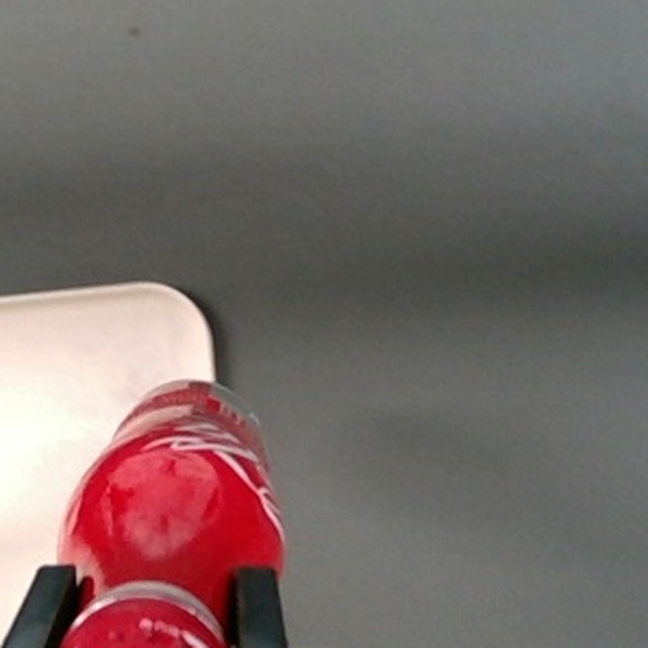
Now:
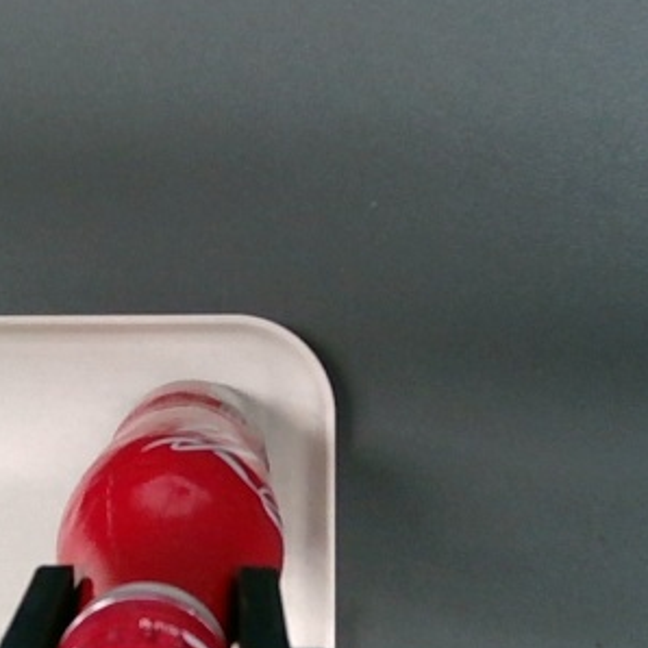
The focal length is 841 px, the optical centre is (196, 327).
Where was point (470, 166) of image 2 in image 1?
[290, 173]
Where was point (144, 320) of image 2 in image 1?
[83, 294]
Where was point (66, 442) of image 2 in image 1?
[38, 380]
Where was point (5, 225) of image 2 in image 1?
out of view
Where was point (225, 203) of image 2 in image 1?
[130, 211]
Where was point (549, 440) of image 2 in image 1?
[353, 349]
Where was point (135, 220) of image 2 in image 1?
[72, 228]
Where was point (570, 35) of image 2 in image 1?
[350, 80]
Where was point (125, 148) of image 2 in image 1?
[61, 180]
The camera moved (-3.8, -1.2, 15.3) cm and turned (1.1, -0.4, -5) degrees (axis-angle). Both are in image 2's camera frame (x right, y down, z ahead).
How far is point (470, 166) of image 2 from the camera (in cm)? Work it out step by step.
Same point in image 1: (290, 173)
Lens distortion: small
Without the rotation = (290, 173) rotated by (-1.1, 0.4, 5) degrees = (308, 198)
Shift in x = 308 − 470 = -162 px
Pixels from centre = 308 − 196 = 112 px
Depth = (focal length × move right − pixels from centre × move ahead) ÷ shift = (841 × (-3.8) − 112 × 15.3) ÷ (-162) = (-3195.8 − 1713.6) ÷ (-162) = -4909.4 ÷ (-162) = 30.3 cm
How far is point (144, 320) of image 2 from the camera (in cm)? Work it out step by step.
Same point in image 1: (83, 294)
Lens distortion: small
Without the rotation = (83, 294) rotated by (-1.1, 0.4, 5) degrees = (92, 301)
Shift in x = 92 − 144 = -52 px
Pixels from centre = 92 − 196 = -104 px
Depth = (focal length × move right − pixels from centre × move ahead) ÷ shift = (841 × (-3.8) − (-104) × 15.3) ÷ (-52) = (-3195.8 − (-1591.2)) ÷ (-52) = -1604.6 ÷ (-52) = 30.9 cm
